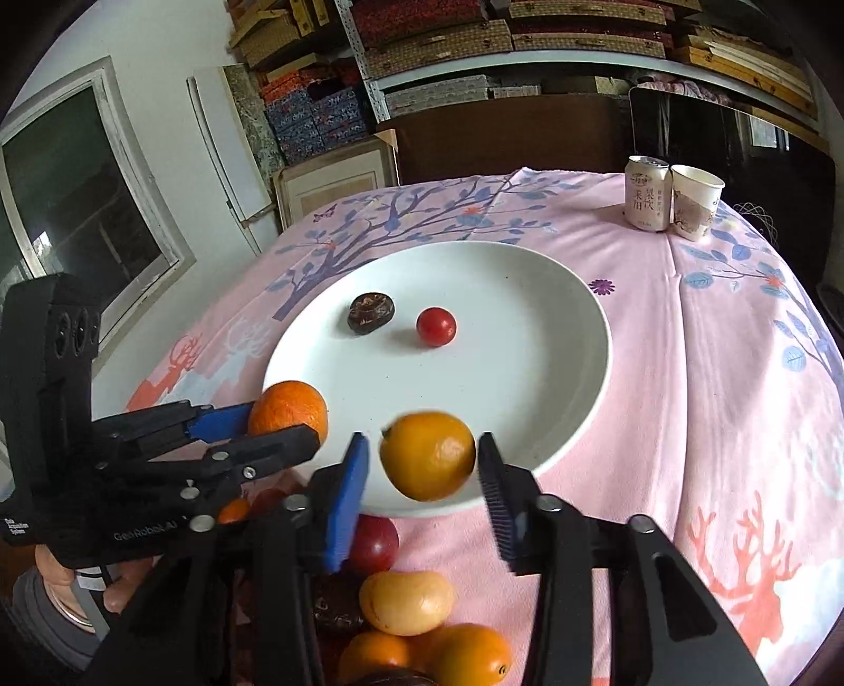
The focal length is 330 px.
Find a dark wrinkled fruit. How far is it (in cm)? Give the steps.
Pixel: (370, 311)
Opposite edges: (348, 322), (392, 300)
Size in pixels = √((392 - 348)² + (322 - 300)²) = 49 px
Real size ≈ 4.3 cm
Distance = focal length · real size / size in pixels = 330 · 4.3 / 49 = 29.0 cm
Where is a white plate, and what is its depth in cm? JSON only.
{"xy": [523, 372], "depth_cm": 21.7}
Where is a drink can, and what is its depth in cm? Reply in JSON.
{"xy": [646, 174], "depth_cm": 26.8}
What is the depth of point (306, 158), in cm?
127.8
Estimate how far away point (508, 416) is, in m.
0.197
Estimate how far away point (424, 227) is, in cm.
44.5
